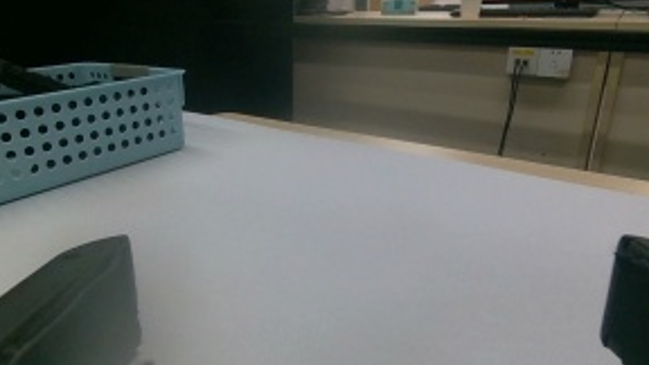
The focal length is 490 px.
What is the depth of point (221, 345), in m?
0.244
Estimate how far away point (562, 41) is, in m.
1.312
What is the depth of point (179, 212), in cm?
39.0
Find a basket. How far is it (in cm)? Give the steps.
Position in the image: (19, 129)
Edge pixels: (6, 99), (33, 192)
Size in pixels = sqrt((33 - 6)**2 + (192 - 99)**2) = 97 px
Physical size ~ 8.0 cm
Distance from the camera = focal length * physical size / size in pixels = 490 * 8.0 / 97 = 40.4 cm
